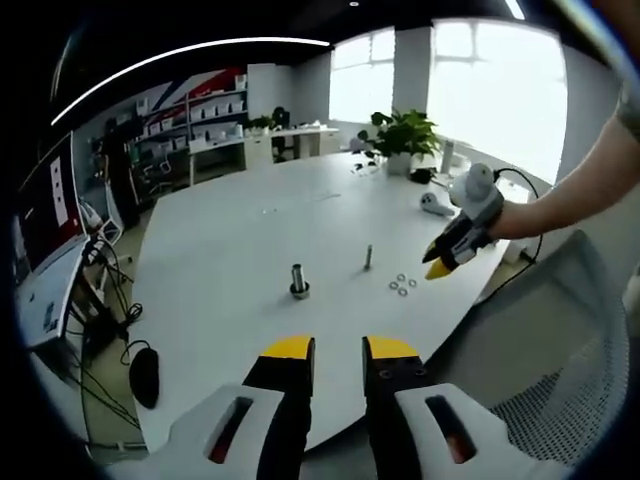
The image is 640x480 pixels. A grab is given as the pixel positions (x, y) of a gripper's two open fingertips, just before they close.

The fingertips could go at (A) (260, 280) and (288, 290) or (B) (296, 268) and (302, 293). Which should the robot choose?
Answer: B

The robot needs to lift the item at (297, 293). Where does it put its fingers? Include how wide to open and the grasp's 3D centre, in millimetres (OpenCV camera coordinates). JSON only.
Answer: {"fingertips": [[283, 279], [314, 282]], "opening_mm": 54, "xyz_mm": [-62, 63, 349]}

